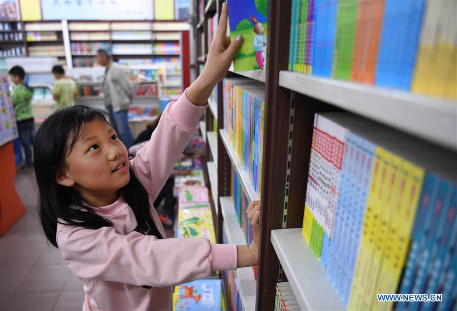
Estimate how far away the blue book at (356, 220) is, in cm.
51.5
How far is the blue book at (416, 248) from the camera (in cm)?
39.6
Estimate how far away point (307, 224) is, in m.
0.78
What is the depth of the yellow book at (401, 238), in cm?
42.7
